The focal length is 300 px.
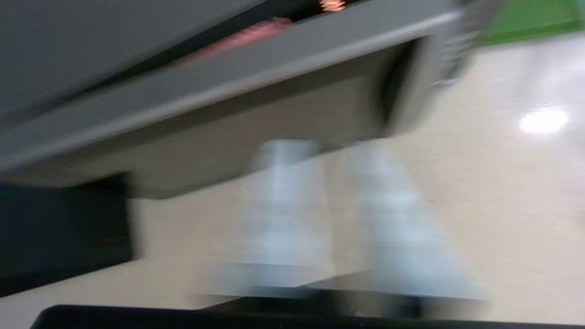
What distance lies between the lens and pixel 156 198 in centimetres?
48.7

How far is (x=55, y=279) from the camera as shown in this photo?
20.15 inches

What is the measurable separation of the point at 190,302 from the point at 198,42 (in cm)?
40.3

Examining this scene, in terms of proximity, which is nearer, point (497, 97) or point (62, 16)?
point (62, 16)

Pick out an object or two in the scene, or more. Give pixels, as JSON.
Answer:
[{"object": "plate", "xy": [256, 33]}]

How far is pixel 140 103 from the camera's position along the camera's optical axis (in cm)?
21.3

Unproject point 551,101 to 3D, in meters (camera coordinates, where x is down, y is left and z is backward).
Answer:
(-0.093, -0.378, -0.427)

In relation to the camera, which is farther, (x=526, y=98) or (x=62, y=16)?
(x=526, y=98)

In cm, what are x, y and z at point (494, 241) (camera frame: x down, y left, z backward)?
(10.8, -28.3, -41.2)

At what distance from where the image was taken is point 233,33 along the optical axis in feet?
0.707

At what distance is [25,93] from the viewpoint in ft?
0.775

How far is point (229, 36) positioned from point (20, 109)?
0.181m

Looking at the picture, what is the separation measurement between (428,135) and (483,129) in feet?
0.259

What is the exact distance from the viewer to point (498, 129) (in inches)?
17.08

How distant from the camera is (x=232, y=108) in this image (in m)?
0.233

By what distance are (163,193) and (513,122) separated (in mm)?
542

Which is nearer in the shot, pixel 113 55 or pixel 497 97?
pixel 113 55

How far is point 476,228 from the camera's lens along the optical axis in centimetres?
41.8
